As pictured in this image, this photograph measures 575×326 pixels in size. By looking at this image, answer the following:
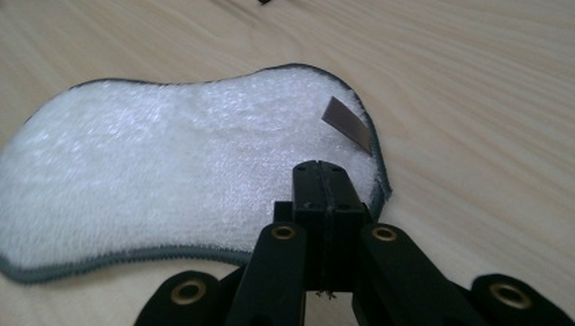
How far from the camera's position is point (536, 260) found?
11.3 centimetres

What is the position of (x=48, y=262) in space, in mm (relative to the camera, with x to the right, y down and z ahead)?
(-99, 41, 121)

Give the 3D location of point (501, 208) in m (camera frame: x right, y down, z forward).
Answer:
(0.091, 0.019, 0.124)

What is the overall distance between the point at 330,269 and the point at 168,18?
0.641 feet

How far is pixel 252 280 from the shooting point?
5.5cm

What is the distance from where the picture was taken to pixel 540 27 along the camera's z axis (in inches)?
6.90

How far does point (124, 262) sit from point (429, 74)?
176 mm

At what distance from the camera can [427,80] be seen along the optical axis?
0.16 meters

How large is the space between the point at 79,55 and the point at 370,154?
0.19m

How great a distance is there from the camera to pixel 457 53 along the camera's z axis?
0.17m

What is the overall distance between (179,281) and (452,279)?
10.2 centimetres

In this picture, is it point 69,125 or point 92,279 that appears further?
point 69,125

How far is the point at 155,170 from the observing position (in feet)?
0.45

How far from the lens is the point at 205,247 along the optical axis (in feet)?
0.40

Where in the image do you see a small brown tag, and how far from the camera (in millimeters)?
[349, 122], 126 millimeters

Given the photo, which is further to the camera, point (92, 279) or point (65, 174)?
point (65, 174)

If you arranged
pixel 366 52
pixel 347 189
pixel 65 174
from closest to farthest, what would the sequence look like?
pixel 347 189, pixel 65 174, pixel 366 52

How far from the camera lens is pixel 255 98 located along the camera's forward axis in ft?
0.51
